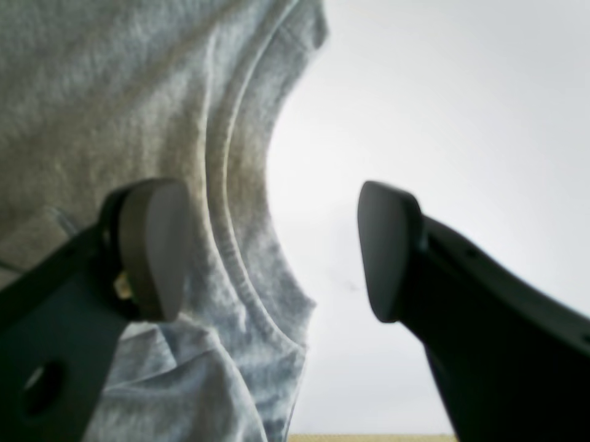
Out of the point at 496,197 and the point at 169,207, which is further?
the point at 496,197

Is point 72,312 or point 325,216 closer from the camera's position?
point 72,312

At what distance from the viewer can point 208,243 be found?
0.167 meters

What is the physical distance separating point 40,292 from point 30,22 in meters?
0.158

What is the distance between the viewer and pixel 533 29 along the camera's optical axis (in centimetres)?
17.4

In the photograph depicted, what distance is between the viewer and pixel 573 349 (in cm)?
5.1

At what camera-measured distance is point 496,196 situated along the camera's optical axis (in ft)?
0.597

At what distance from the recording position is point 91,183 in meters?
0.158

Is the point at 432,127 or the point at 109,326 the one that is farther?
the point at 432,127

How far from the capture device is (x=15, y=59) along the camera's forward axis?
0.489 feet

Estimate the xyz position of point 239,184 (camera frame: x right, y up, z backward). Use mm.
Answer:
(-28, 18, -167)

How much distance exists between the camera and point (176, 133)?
160 mm

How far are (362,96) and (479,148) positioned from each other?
65mm

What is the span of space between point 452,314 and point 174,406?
0.507ft

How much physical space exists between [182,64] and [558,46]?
0.185 metres

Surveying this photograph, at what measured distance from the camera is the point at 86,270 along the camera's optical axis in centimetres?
7.0

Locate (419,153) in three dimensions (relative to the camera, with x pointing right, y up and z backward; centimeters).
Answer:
(6.3, 3.4, -17.6)
